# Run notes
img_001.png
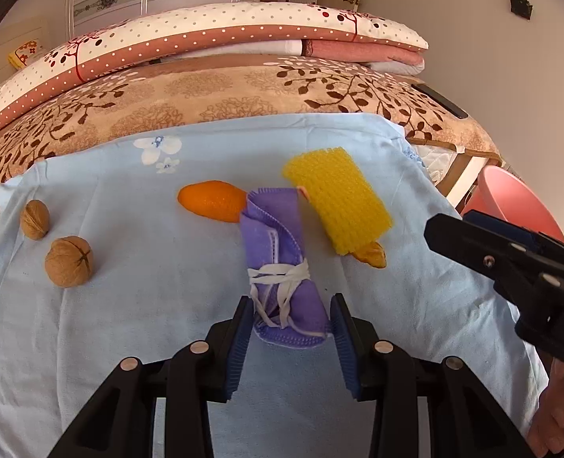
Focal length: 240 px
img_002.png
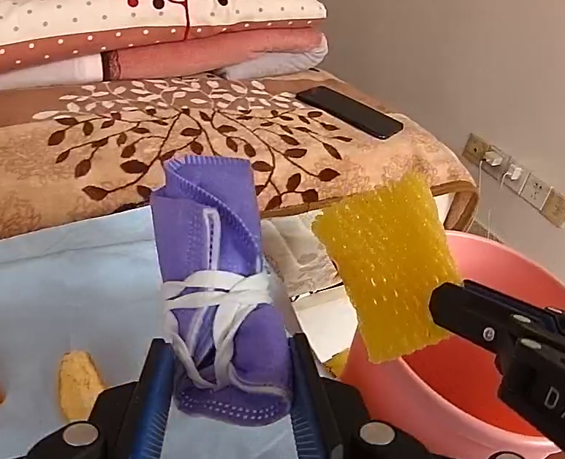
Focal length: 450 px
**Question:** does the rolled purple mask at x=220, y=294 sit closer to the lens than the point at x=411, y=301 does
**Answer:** yes

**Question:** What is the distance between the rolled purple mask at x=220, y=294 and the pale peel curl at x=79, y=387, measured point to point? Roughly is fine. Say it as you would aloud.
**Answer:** one hundred forty millimetres

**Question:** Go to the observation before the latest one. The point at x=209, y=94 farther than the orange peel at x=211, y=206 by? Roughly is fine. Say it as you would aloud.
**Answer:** one hundred twenty-five millimetres

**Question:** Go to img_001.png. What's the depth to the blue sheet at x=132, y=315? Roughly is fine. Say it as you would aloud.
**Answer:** one hundred eighteen millimetres

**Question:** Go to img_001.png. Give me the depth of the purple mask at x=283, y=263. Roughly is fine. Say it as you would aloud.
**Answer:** one hundred twenty-five millimetres

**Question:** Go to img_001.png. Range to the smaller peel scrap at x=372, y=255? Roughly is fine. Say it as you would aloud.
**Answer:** one hundred forty-seven millimetres

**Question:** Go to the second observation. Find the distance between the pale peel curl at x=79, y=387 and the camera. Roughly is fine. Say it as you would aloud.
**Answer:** two hundred thirteen millimetres

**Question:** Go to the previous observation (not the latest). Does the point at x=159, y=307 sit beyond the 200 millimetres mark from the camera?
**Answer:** no

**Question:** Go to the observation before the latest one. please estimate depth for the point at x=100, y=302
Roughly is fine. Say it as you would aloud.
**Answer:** one hundred seventeen millimetres

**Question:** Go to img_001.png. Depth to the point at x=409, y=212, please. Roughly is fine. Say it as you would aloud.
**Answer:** two hundred one millimetres

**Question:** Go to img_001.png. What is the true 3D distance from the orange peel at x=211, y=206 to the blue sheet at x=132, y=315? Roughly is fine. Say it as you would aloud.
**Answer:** ninety millimetres

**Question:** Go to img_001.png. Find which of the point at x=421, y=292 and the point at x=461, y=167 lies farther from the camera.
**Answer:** the point at x=461, y=167

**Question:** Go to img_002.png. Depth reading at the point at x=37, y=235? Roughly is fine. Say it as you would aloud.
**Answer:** three hundred three millimetres

